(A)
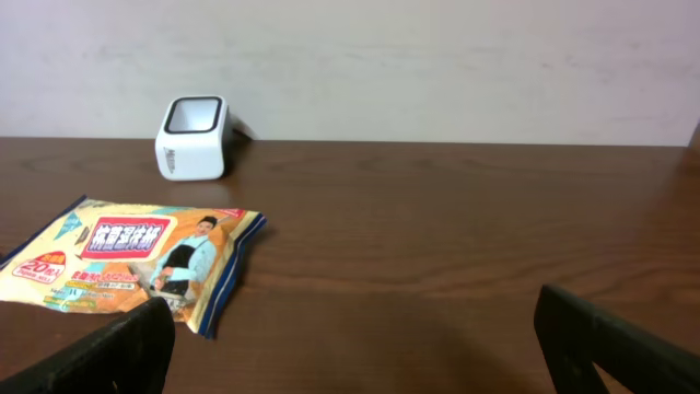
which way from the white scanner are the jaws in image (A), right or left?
right
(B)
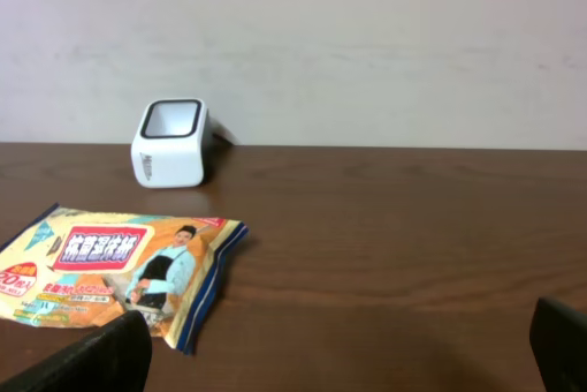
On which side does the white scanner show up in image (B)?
left
